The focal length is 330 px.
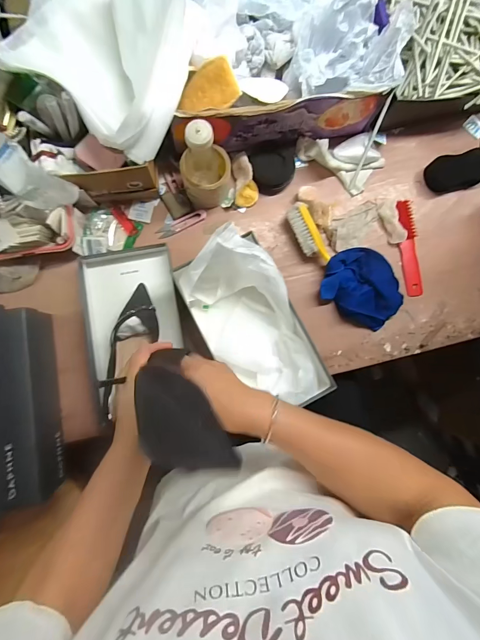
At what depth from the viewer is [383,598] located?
0.711 ft

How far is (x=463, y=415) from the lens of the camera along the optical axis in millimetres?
1120

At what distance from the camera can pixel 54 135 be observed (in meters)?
0.536

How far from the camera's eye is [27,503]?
0.487 m

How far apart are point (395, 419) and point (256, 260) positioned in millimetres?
1103

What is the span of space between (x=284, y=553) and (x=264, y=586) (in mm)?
26

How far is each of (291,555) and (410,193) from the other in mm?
677

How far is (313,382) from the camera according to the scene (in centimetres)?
55.6

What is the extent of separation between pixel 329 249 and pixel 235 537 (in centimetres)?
51.3

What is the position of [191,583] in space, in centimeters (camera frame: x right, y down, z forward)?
(-3.6, 18.9, 25.1)

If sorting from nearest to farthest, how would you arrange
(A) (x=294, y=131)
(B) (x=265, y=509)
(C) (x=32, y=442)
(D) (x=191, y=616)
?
(D) (x=191, y=616)
(B) (x=265, y=509)
(C) (x=32, y=442)
(A) (x=294, y=131)

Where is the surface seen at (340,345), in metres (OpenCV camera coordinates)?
(0.191, 0.045, 0.642)

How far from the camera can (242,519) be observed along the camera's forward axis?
318 mm

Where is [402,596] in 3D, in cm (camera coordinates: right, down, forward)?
(10.0, 16.9, 21.7)

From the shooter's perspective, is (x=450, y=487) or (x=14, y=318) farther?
(x=14, y=318)

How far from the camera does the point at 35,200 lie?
0.514 meters

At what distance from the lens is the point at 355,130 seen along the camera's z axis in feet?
2.090

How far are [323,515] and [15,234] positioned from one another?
60.9 centimetres

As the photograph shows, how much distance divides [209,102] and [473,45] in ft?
1.607

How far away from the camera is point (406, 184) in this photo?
2.205ft

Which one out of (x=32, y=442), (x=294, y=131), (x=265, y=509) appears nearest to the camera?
(x=265, y=509)

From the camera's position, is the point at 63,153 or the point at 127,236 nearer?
the point at 63,153
